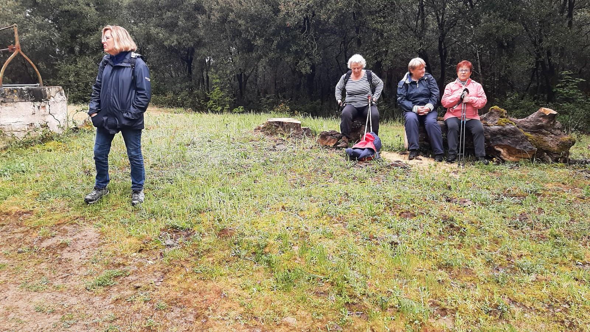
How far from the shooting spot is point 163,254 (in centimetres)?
293

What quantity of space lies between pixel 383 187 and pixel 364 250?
4.81ft

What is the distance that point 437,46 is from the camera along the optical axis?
15633mm

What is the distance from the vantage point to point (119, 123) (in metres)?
3.56

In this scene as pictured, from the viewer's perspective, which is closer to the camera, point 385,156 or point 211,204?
point 211,204

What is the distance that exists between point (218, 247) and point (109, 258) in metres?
0.90

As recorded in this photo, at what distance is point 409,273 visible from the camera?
255cm

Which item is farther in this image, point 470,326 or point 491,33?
point 491,33

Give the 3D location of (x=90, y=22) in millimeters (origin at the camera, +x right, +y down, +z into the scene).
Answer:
(-12013, -8401, 20250)

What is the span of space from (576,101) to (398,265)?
1345 centimetres

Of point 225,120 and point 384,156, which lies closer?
point 384,156

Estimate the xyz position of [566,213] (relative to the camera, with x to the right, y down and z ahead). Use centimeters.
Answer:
(267, 47, 340)

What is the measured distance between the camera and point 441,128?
19.1ft

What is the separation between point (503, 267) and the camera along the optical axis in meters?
2.62

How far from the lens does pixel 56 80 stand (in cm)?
2109

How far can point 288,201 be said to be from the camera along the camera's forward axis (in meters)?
3.82

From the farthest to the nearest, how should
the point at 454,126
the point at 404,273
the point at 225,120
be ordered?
the point at 225,120, the point at 454,126, the point at 404,273

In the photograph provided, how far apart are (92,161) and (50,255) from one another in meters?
2.53

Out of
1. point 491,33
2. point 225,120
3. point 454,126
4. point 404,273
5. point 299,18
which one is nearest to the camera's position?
point 404,273

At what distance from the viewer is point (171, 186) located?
426 centimetres

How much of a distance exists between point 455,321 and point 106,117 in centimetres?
359

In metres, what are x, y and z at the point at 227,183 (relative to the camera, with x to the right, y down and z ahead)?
(-0.86, 0.22, 4.39)

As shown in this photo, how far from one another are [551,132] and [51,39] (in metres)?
25.3
